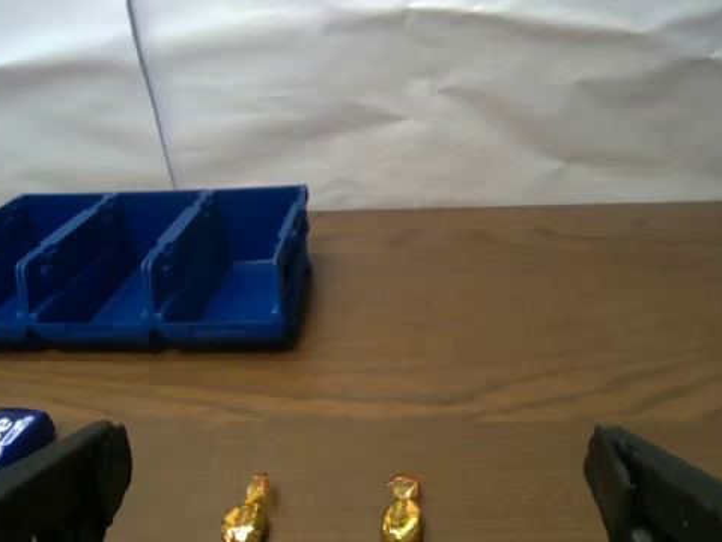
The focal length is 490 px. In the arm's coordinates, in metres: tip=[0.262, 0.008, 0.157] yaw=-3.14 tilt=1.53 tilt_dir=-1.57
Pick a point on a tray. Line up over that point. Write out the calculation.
Tray: at (230, 324)
Where the gripper would land: below the picture
Error right in the picture: about -0.112 m
Error up in the picture: about 0.224 m
Picture right, in the arm's axes = (cos(yaw), sin(yaw)) = (cos(-3.14), sin(-3.14)) = (-1.000, -0.002)
Picture up, in the arm's axes = (-sin(yaw), cos(yaw)) = (0.002, -1.000)
Move = error right * picture right + error up * picture up = -0.112 * (-1.000, -0.002) + 0.224 * (0.002, -1.000) = (0.112, -0.224) m
Goal = tip + move = (0.262, 0.008) + (0.112, -0.224) = (0.374, -0.216) m
Length of the move = sqrt(0.112^2 + (-0.224)^2) = 0.250 m
Lined up already (within 0.02 m)? 0.250 >= 0.02, so no
